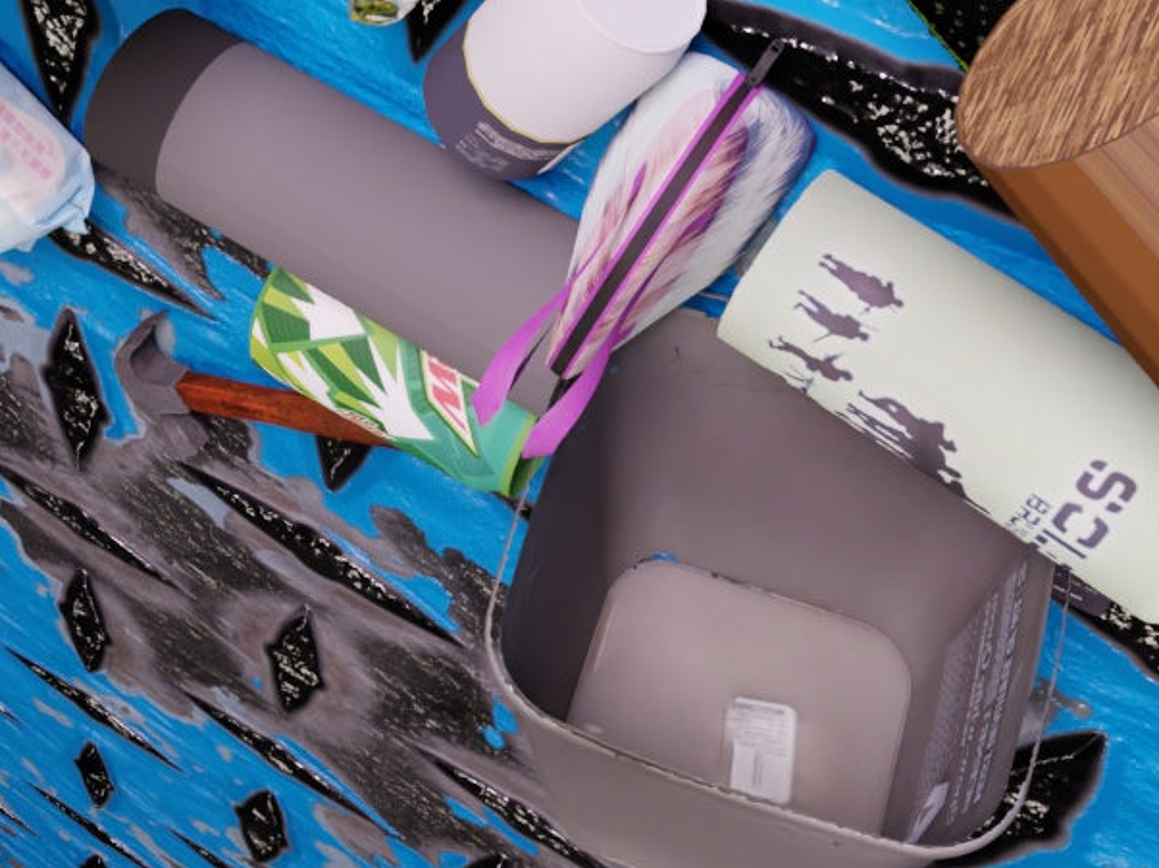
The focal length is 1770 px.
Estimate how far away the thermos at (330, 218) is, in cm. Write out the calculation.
Opposite edges: (107, 64), (538, 306)
Actual size across the line of sight ≈ 21.9 cm
Size in the image = √((538 − 107)² + (306 − 64)²) = 494 px
Distance = focal length × actual size ÷ size in the image = 1770 × 21.9 ÷ 494 = 78.5 cm
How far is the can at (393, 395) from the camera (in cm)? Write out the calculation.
Opposite edges: (253, 310), (535, 470)
Actual size across the line of sight ≈ 15.4 cm
Size in the image = √((535 − 253)² + (470 − 310)²) = 324 px
Distance = focal length × actual size ÷ size in the image = 1770 × 15.4 ÷ 324 = 84.1 cm
